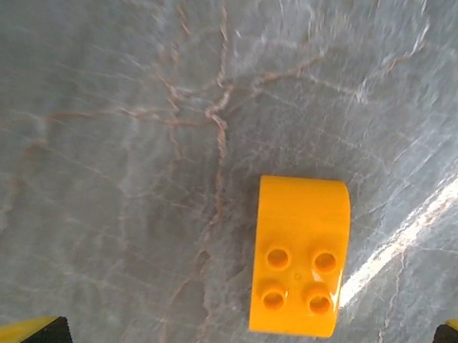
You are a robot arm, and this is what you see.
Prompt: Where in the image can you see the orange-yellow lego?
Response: <297, 256>

